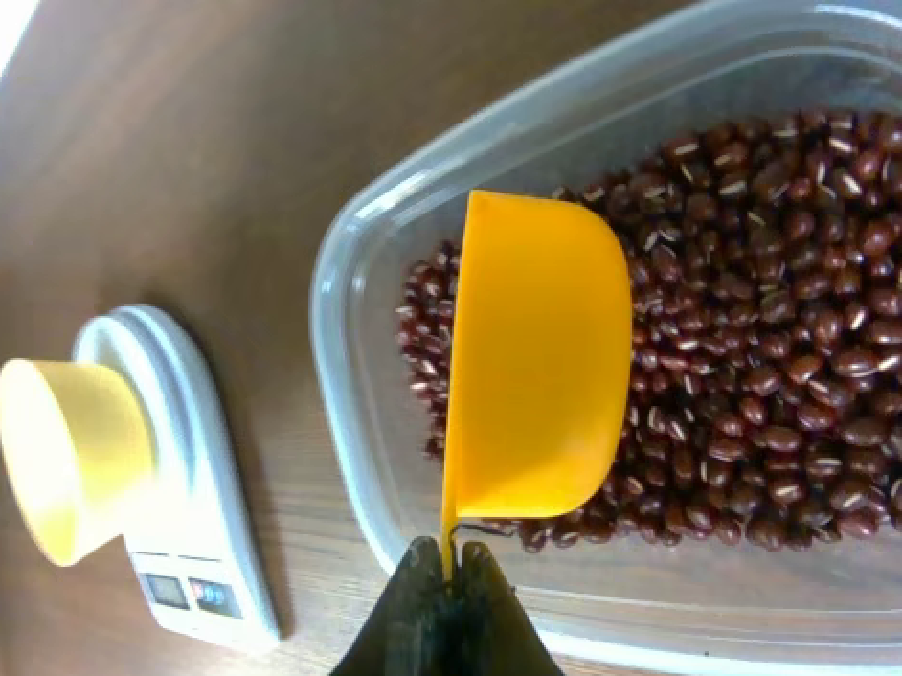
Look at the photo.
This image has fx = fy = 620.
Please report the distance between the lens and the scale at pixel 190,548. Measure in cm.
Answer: 38.0cm
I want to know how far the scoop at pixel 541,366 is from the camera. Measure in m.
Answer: 0.102m
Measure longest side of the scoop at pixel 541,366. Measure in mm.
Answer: 56mm
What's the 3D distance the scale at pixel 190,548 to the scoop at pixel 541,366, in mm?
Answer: 352mm
